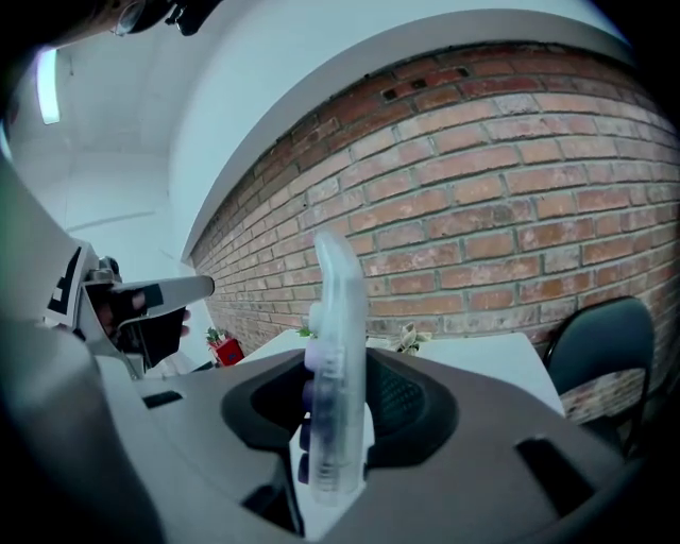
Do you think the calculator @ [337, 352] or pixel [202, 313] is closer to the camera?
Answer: The calculator @ [337, 352] is the nearer one.
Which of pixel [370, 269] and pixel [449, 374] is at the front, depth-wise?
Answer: It looks like pixel [449, 374] is nearer.
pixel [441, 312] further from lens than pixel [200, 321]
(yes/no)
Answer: No
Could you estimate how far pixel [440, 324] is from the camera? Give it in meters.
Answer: 0.342 m from the camera.
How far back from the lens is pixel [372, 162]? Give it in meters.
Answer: It's 0.333 m away.
